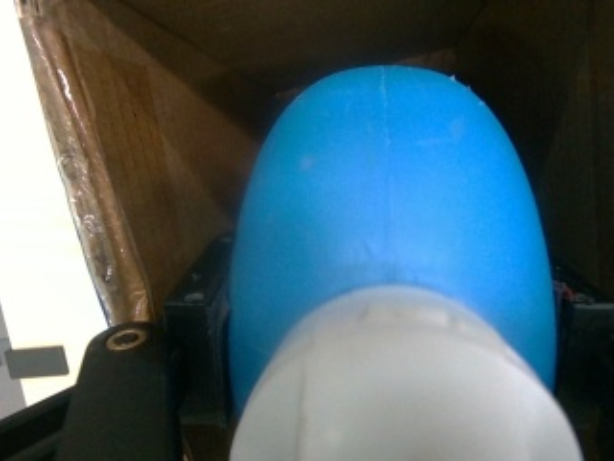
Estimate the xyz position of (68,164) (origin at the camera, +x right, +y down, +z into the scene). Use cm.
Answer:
(-3.8, -1.1, 6.9)

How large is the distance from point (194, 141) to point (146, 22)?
0.03 metres

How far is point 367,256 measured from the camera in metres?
0.07

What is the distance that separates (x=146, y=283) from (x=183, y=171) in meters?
0.04

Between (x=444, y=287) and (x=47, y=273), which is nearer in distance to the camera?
(x=444, y=287)

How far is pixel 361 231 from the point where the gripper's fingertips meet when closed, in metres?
0.04

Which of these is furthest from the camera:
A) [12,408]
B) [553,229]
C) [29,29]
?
[12,408]

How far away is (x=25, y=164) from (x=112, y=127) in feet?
0.82

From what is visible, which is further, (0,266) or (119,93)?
(0,266)

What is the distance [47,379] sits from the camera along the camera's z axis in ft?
0.99

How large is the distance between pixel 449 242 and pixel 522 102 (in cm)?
6.6

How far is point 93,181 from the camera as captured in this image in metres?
0.07

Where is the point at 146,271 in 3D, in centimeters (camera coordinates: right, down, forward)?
(-2.5, 0.7, 6.8)

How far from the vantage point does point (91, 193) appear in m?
0.07

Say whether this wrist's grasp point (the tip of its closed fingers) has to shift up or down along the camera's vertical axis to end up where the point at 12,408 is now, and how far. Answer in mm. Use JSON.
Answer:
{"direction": "down", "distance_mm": 466}

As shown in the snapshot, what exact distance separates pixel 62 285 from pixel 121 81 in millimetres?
251

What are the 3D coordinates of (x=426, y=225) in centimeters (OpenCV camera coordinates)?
(2.0, -0.1, 6.9)

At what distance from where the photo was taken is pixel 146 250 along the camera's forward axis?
0.07m

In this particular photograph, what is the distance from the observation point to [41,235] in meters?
0.28

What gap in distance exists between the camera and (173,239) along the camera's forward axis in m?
0.08

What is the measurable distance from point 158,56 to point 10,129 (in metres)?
0.24

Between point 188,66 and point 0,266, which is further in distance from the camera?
point 0,266

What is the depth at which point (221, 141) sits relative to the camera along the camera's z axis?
10.6cm

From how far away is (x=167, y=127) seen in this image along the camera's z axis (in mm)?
96

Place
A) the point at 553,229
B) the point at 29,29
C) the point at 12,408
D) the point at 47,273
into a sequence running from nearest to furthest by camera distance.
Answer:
the point at 29,29 < the point at 553,229 < the point at 47,273 < the point at 12,408

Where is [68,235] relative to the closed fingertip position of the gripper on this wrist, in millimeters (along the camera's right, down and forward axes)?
(-172, -4, 167)

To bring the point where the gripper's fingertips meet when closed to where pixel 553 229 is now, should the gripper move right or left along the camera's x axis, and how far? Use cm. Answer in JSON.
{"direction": "right", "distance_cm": 3.9}
